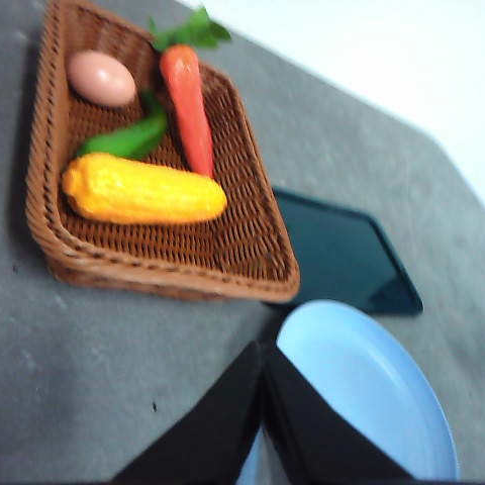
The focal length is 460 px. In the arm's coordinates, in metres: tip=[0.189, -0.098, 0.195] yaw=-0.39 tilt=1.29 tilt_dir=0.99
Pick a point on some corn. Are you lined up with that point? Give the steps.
Corn: at (144, 193)
Spot straight below the gripper: below the image
Error right in the image ≈ -0.026 m
Error up in the image ≈ 0.196 m
Image right, in the arm's axes = (cos(yaw), sin(yaw)) = (cos(-0.39), sin(-0.39)) = (0.925, -0.380)
Image up, in the arm's axes = (-sin(yaw), cos(yaw)) = (0.380, 0.925)
Move = error right * image right + error up * image up = -0.026 * (0.925, -0.380) + 0.196 * (0.380, 0.925) = (0.050, 0.191) m
Goal = tip + move = (0.189, -0.098) + (0.050, 0.191) = (0.239, 0.093) m
Distance to move = sqrt(0.050^2 + 0.191^2) = 0.197 m
Lined up (within 0.02 m)? 0.197 >= 0.02, so no
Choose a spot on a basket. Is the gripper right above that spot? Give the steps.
Basket: at (165, 274)
Spot straight below the gripper: below the image
Error right in the image ≈ 0.000 m
Error up in the image ≈ 0.126 m
Image right, in the arm's axes = (cos(yaw), sin(yaw)) = (cos(-0.39), sin(-0.39)) = (0.925, -0.380)
Image up, in the arm's axes = (-sin(yaw), cos(yaw)) = (0.380, 0.925)
Move = error right * image right + error up * image up = 0.000 * (0.925, -0.380) + 0.126 * (0.380, 0.925) = (0.048, 0.117) m
Goal = tip + move = (0.189, -0.098) + (0.048, 0.117) = (0.237, 0.019) m
Distance to move = sqrt(0.048^2 + 0.117^2) = 0.126 m
Lined up (within 0.02 m)? 0.126 >= 0.02, so no
